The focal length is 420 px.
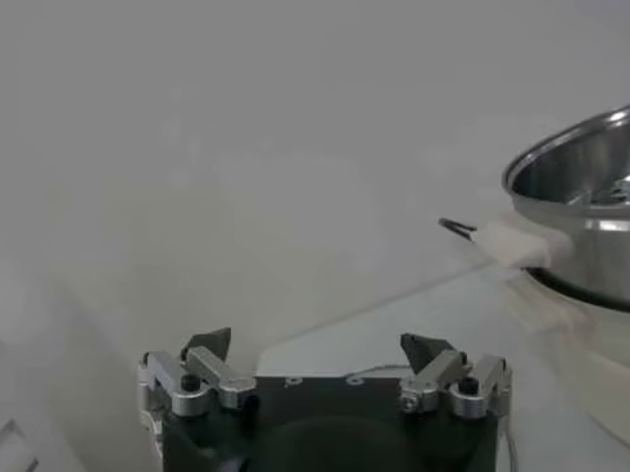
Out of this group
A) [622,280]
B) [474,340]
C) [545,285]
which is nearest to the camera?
[622,280]

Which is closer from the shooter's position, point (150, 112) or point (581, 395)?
point (581, 395)

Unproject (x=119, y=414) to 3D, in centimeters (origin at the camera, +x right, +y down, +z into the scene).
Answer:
(-36.9, 33.8, 77.2)

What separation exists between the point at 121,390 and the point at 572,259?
0.756m

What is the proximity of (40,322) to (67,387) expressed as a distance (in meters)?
0.137

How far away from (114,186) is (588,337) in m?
0.639

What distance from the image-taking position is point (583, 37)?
2.023 ft

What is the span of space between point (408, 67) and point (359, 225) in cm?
24.2

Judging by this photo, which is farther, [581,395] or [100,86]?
[100,86]

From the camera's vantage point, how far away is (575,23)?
0.612 metres

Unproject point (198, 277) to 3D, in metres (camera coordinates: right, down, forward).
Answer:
(-0.198, 0.071, 0.706)

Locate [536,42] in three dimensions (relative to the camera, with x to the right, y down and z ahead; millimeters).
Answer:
(313, -272, 615)

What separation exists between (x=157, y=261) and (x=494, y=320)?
52.6 centimetres

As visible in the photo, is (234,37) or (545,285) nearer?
(545,285)

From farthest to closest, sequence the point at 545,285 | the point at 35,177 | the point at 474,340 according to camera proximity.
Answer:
the point at 35,177 > the point at 474,340 > the point at 545,285

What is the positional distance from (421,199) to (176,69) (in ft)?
1.368

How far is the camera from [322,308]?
730 mm

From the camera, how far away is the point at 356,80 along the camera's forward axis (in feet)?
2.033

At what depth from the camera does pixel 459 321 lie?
0.619 metres

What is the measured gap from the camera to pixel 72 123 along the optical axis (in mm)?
627

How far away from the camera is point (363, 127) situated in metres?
0.638

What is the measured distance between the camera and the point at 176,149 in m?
0.645

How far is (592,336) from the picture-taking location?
31.9 centimetres
